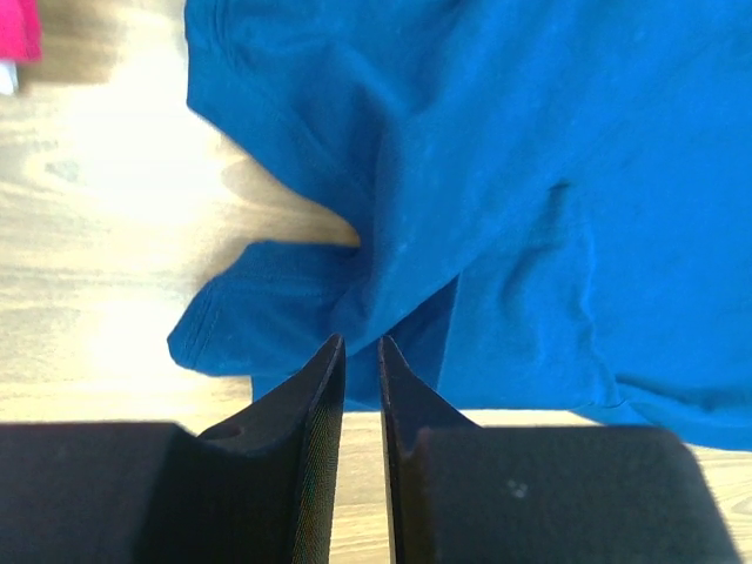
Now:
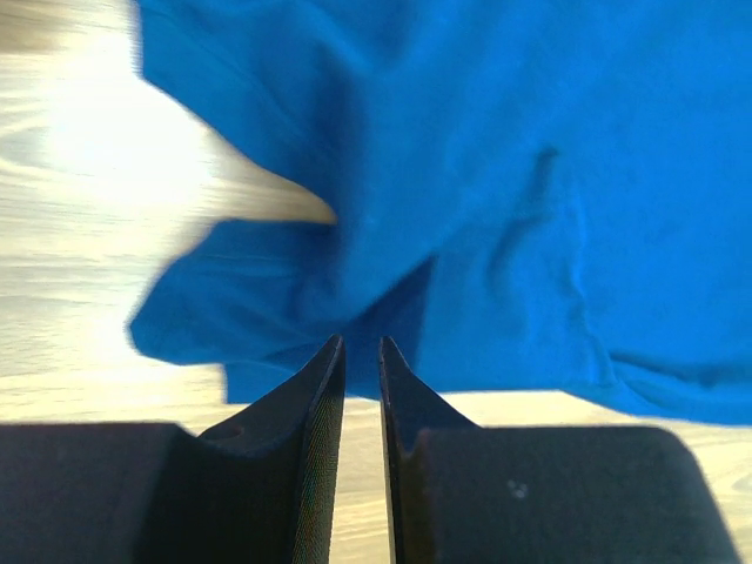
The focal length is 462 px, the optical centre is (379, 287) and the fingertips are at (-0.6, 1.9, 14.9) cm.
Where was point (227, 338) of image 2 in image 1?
[261, 353]
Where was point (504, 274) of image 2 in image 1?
[517, 297]
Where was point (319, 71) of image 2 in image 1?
[355, 108]
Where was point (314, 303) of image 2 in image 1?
[344, 322]
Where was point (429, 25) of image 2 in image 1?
[461, 69]
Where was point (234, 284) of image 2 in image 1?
[268, 302]
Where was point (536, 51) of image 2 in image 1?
[559, 93]
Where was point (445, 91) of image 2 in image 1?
[470, 128]
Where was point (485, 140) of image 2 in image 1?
[505, 173]
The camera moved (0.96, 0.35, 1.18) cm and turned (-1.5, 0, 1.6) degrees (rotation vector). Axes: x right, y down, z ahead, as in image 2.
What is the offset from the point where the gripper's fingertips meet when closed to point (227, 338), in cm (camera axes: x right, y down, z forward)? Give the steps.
Same point in image 1: (261, 353)
Lens distortion: small
Without the rotation = (261, 353) rotated by (1.5, 0, -1.6) degrees = (263, 344)
Shift in x = 263 − 227 = 36 px
Pixels from centre = 263 − 379 = -116 px
Depth = (focal length × move right − pixels from centre × move ahead) / shift = (462 × 0.96 − (-116) × 1.18) / 36 = (443.52 − (-136.88)) / 36 = 580.4 / 36 = 16.1 cm
Right of the camera = (x − centre x) × depth / focal length = (227 − 379) × 16.1 / 462 = -5.3 cm
Down from the camera = (y − centre y) × depth / focal length = (338 − 287) × 16.1 / 462 = 1.8 cm
From the fingertips = (right, down, depth) − fingertips = (-5.3, 1.8, 16.1) − (-0.6, 1.9, 14.9) = (-4.7, -0.1, 1.2) cm
Is that point where the fingertips would close? maybe
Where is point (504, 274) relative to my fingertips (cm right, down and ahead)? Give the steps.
Same point in image 1: (517, 297)
Lens distortion: small
Without the rotation = (517, 297) rotated by (1.5, 0, -1.6) degrees = (517, 281)
Shift in x = 517 − 504 = 13 px
Pixels from centre = 517 − 379 = 138 px
Depth = (focal length × move right − pixels from centre × move ahead) / shift = (462 × 0.96 − 138 × 1.18) / 13 = (443.52 − 162.84) / 13 = 280.68 / 13 = 21.6 cm
Right of the camera = (x − centre x) × depth / focal length = (504 − 379) × 21.6 / 462 = 5.8 cm
Down from the camera = (y − centre y) × depth / focal length = (274 − 287) × 21.6 / 462 = -0.6 cm
From the fingertips = (right, down, depth) − fingertips = (5.8, -0.6, 21.6) − (-0.6, 1.9, 14.9) = (6.4, -2.5, 6.7) cm
Is that point where the fingertips would close? no
